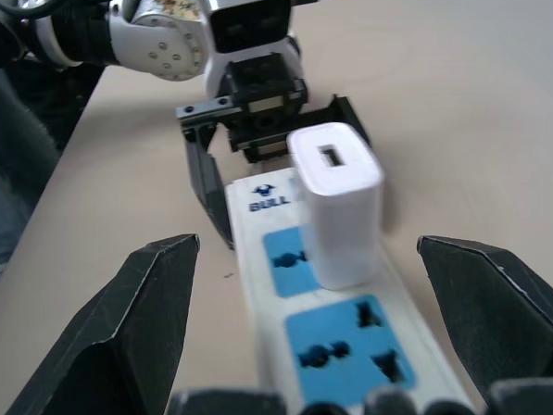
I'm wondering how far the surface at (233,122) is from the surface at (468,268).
The straight-line distance between the surface at (468,268) and the surface at (233,122) is 6.3 inches.
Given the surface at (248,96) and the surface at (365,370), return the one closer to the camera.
Comparing the surface at (248,96) and the surface at (365,370), the smaller distance from the camera belongs to the surface at (365,370).
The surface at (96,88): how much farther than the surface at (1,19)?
With the surface at (1,19) set to zero depth, the surface at (96,88) sits at 5.4 inches.
